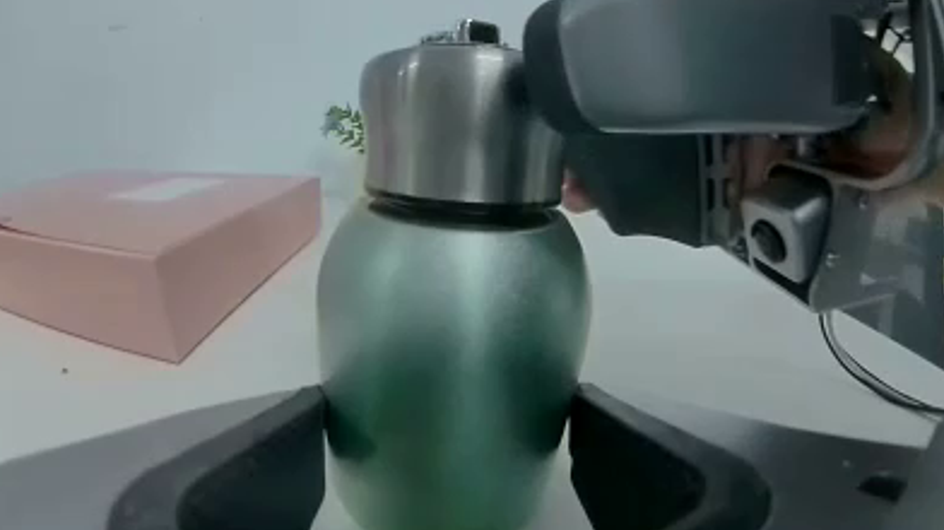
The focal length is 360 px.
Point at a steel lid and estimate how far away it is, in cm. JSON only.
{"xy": [449, 121], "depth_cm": 6.2}
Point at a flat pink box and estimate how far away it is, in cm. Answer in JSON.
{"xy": [133, 244], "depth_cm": 14.4}
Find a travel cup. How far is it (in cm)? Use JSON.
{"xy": [453, 348], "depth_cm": 6.2}
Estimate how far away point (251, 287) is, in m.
0.230
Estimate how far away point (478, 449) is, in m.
0.067
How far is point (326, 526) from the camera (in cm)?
8.3
